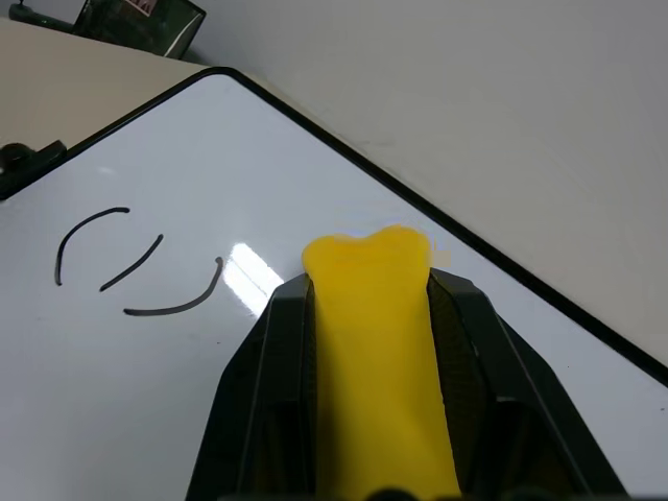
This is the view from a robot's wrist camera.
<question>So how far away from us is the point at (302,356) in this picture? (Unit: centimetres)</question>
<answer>I'd say 6.9 centimetres.</answer>
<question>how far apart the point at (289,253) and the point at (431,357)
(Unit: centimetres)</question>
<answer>Looks like 5.7 centimetres.</answer>
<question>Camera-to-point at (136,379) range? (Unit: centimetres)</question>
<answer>The camera is 11.3 centimetres from the point at (136,379).</answer>
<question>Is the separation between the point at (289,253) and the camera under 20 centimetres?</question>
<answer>Yes.</answer>
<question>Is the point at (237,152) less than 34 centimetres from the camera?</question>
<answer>Yes.</answer>
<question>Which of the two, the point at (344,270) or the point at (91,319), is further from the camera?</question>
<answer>The point at (91,319), I'd say.</answer>
